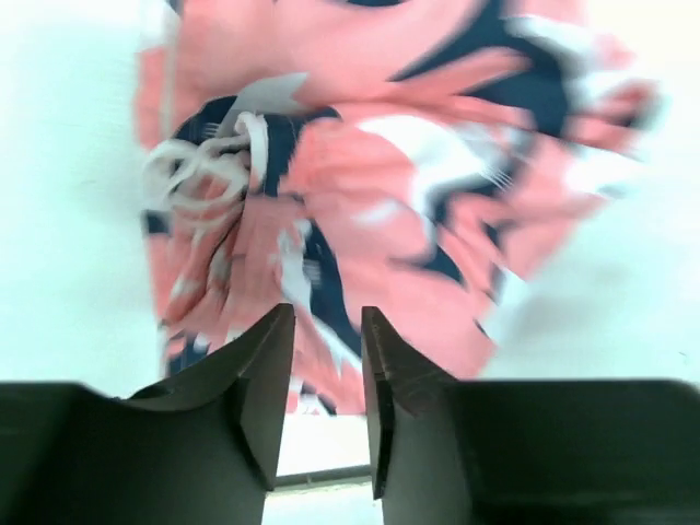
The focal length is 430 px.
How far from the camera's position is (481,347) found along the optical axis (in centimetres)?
29.4

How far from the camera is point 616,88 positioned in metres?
0.252

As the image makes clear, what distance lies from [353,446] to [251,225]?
0.912ft

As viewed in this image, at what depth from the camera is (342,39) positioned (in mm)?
203

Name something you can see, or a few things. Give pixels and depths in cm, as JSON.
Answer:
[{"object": "white drawstring", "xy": [202, 175], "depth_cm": 22.4}]

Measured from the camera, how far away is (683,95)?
0.281 metres

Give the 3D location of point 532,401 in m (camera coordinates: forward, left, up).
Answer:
(0.039, -0.017, -0.012)

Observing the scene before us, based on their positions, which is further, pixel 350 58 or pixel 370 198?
pixel 370 198

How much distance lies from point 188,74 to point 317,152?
71 mm

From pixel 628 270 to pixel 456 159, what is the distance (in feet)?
0.782

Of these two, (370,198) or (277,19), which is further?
(370,198)

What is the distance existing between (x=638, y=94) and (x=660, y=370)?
1.200ft

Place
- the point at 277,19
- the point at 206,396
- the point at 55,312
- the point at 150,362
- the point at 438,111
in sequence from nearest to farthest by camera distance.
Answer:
1. the point at 206,396
2. the point at 277,19
3. the point at 438,111
4. the point at 55,312
5. the point at 150,362

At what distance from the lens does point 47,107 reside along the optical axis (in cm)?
20.1

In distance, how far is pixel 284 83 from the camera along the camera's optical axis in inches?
8.31

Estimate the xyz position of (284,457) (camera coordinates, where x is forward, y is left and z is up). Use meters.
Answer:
(0.405, 0.054, -0.181)

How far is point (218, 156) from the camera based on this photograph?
22.0 cm

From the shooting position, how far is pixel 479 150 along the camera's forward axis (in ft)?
0.785
